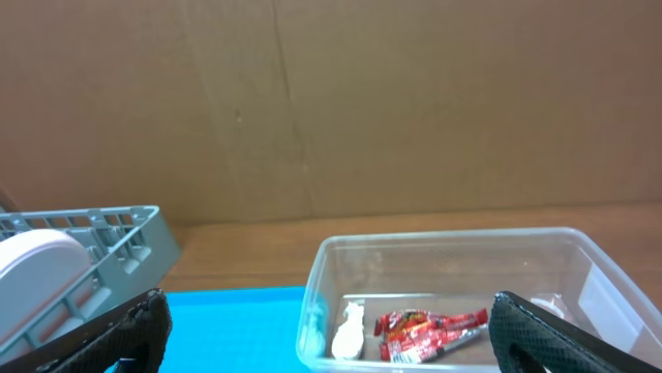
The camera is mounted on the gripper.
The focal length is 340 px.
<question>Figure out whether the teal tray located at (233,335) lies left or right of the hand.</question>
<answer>Left</answer>
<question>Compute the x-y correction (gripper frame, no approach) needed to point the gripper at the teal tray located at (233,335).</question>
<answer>5.1 in left and 11.9 in down</answer>
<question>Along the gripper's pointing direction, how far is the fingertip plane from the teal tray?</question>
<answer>10.0 in</answer>
